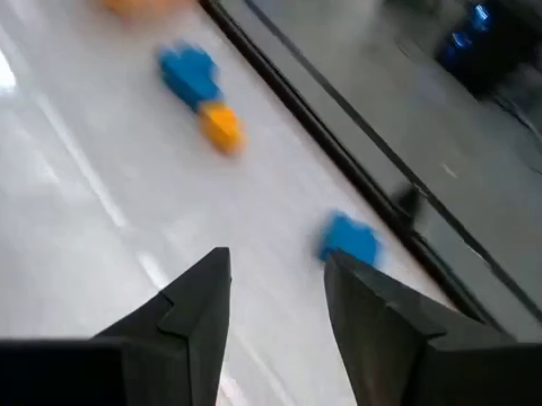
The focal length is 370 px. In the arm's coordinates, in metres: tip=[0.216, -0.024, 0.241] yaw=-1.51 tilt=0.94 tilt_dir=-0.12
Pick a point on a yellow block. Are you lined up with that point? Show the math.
Yellow block: at (218, 118)
Going straight down, the gripper lands at: (188, 372)
Error right in the image: about 0.011 m
Error up in the image: about 0.277 m
Image right, in the arm's axes = (cos(yaw), sin(yaw)) = (cos(-1.51), sin(-1.51)) = (0.061, -0.998)
Image up, in the arm's axes = (-sin(yaw), cos(yaw)) = (0.998, 0.061)
Move = error right * image right + error up * image up = 0.011 * (0.061, -0.998) + 0.277 * (0.998, 0.061) = (0.277, 0.006) m
New position = tip + move = (0.216, -0.024) + (0.277, 0.006) = (0.493, -0.018) m
Distance to move = sqrt(0.277^2 + 0.006^2) = 0.277 m
Lined up (within 0.02 m)? 0.277 >= 0.02, so no
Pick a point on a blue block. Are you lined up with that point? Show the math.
Blue block: at (349, 236)
Going straight down, the gripper lands at: (188, 372)
Error right in the image: about 0.167 m
Error up in the image: about 0.143 m
Image right, in the arm's axes = (cos(yaw), sin(yaw)) = (cos(-1.51), sin(-1.51)) = (0.061, -0.998)
Image up, in the arm's axes = (-sin(yaw), cos(yaw)) = (0.998, 0.061)
Move = error right * image right + error up * image up = 0.167 * (0.061, -0.998) + 0.143 * (0.998, 0.061) = (0.153, -0.158) m
New position = tip + move = (0.216, -0.024) + (0.153, -0.158) = (0.369, -0.182) m
Distance to move = sqrt(0.153^2 + (-0.158)^2) = 0.220 m
Lined up (within 0.02 m)? 0.220 >= 0.02, so no
